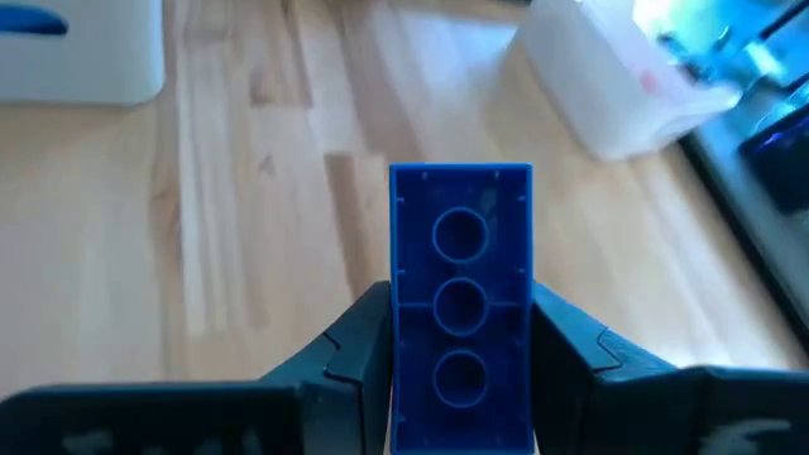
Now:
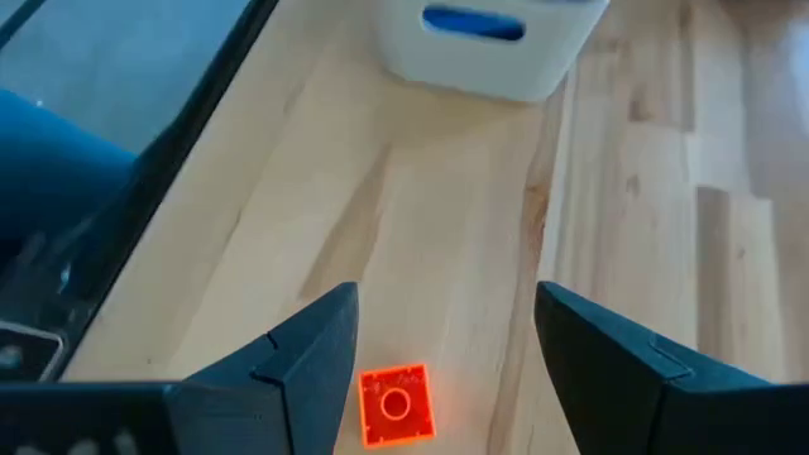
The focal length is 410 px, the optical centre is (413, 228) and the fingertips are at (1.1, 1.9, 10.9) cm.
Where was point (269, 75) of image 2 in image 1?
out of view
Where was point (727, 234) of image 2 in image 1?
[355, 190]
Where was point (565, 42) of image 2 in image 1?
[132, 34]
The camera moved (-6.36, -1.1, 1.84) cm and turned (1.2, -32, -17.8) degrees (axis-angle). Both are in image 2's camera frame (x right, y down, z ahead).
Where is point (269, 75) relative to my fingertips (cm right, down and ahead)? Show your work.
Same point in image 1: out of view, so can't triangulate
Depth by eye: about 28.6 cm
Right of the camera = (x - centre x) * depth / focal length = (269 - 413) * 28.6 / 410 = -10.0 cm
Down from the camera = (y - centre y) * depth / focal length = (75 - 228) * 28.6 / 410 = -10.7 cm
From the fingertips = (right, down, depth) - fingertips = (-10.0, -10.7, 28.6) - (1.1, 1.9, 10.9) = (-11.1, -12.6, 17.7) cm
If I closed now, would that point be between the fingertips? no
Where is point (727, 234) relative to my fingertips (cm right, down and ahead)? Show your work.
Same point in image 1: (355, 190)
Lens distortion: small
With the camera's turn undone = (355, 190) rotated by (-1.2, 32, 17.8) degrees = (606, 217)
Disparity in x = 606 - 727 = -121 px
Pixels from centre = 606 - 413 = 193 px
Depth = (focal length * move right - pixels from centre * move ahead) / disparity = (410 * (-6.36) - 193 * 1.84) / (-121) = (-2607.6 - 355.12) / (-121) = -2962.72 / (-121) = 24.5 cm
Right of the camera: about 19.0 cm
Down from the camera: about 0.3 cm
From the fingertips = (right, down, depth) - fingertips = (19.0, 0.3, 24.5) - (1.1, 1.9, 10.9) = (17.9, -1.6, 13.6) cm
If I closed now, would that point be between the fingertips? no
